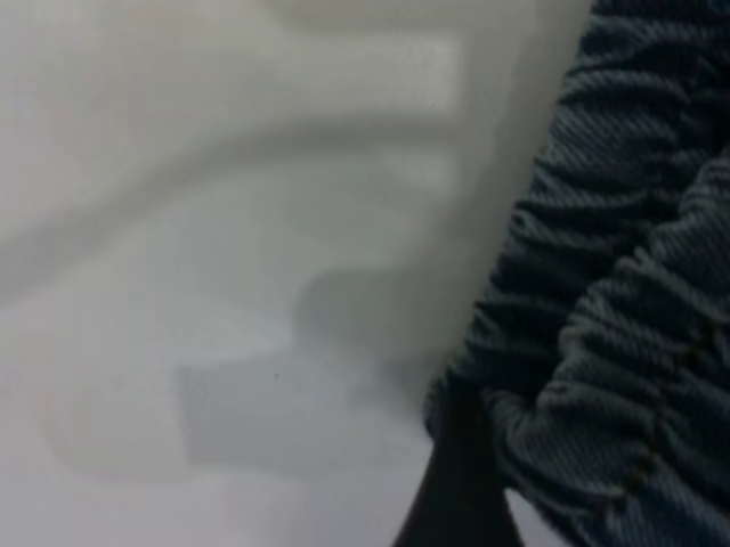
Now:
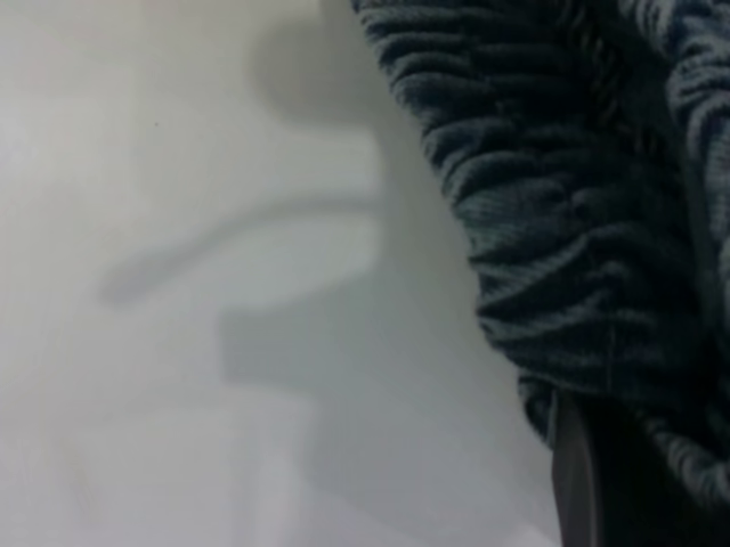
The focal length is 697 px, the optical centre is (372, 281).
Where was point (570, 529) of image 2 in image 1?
on the gripper
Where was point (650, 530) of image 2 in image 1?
on the gripper
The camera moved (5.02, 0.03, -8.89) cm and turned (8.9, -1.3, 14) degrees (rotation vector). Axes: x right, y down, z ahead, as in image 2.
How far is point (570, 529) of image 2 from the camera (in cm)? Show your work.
Match in image 1: it moves with the camera, so can't triangulate
Depth by eye ≈ 11.6 cm
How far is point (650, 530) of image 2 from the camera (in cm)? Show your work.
Match in image 1: it moves with the camera, so can't triangulate
Depth by eye ≈ 8.5 cm
